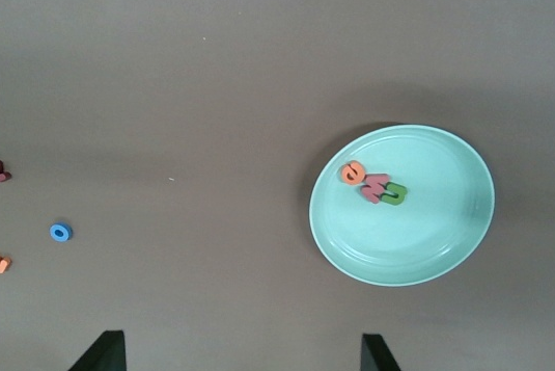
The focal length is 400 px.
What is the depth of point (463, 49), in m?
0.39
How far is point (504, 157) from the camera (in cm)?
43.0
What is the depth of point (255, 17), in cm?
39.2
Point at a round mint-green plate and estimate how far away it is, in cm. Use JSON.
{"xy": [406, 243], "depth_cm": 48.1}
